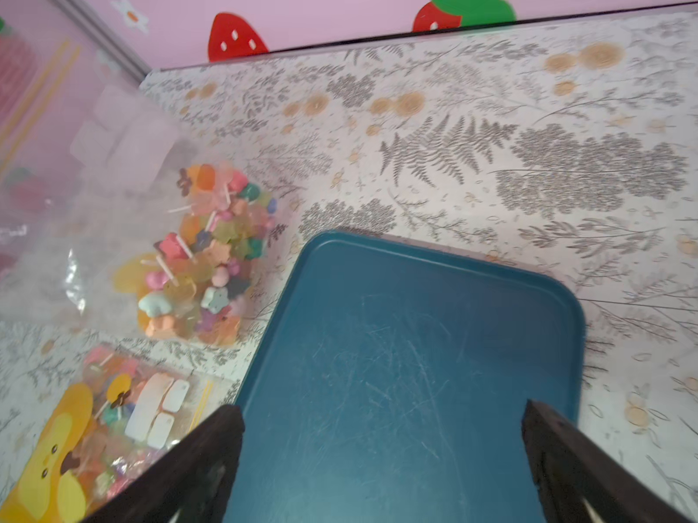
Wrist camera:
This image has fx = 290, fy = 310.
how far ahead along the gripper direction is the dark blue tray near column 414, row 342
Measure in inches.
Roughly 5.4 in.

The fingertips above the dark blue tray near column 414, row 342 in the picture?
No.

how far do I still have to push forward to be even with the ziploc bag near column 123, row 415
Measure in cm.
Roughly 13.8 cm.

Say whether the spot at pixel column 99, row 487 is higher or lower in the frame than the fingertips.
Lower.

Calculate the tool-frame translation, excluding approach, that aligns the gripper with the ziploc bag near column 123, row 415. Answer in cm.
Left 26.9 cm and down 18.5 cm.

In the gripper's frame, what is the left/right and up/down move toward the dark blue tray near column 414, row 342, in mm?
Right 27 mm and down 90 mm.

